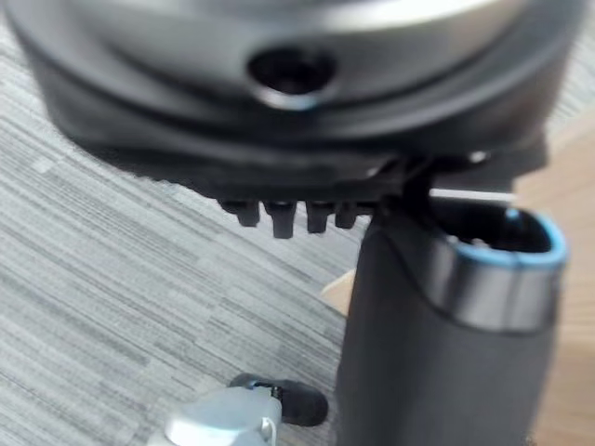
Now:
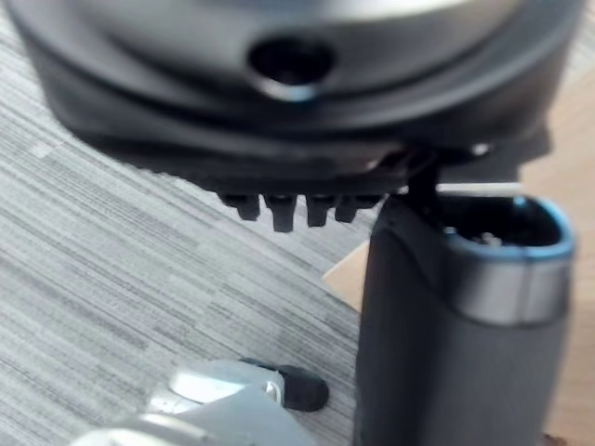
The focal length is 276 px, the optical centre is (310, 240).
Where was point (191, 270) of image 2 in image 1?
[191, 285]
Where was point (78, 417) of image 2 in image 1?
[82, 433]
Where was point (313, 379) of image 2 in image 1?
[312, 393]
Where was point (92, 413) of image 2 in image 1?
[96, 430]
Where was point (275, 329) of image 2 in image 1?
[274, 343]
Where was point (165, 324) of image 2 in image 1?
[165, 340]
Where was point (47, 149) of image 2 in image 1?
[49, 163]
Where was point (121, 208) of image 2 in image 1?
[121, 223]
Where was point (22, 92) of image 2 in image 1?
[23, 106]
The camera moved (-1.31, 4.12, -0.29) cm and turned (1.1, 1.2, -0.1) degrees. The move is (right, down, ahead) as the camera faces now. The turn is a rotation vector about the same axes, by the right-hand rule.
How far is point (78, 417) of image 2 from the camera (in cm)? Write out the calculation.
Match in image 1: (82, 433)
Lens distortion: small
Without the rotation = (82, 433) rotated by (-1.1, -1.2, 0.1) degrees = (68, 444)
Disparity in y = 444 − 417 = 27 px
Pixels from centre = 444 − 240 = 204 px
Depth = (focal length × move down − pixels from centre × move ahead) / disparity = (276 × 4.12 − 204 × (-0.29)) / 27 = (1137.12 − (-59.16)) / 27 = 1196.28 / 27 = 44.3 cm
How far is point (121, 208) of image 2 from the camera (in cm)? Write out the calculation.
Match in image 1: (121, 223)
Lens distortion: small
Without the rotation = (121, 223) rotated by (-1.1, -1.2, 0.1) degrees = (113, 228)
Disparity in y = 228 − 208 = 20 px
Pixels from centre = 228 − 240 = -12 px
Depth = (focal length × move down − pixels from centre × move ahead) / disparity = (276 × 4.12 − (-12) × (-0.29)) / 20 = (1137.12 − 3.48) / 20 = 1133.64 / 20 = 56.7 cm
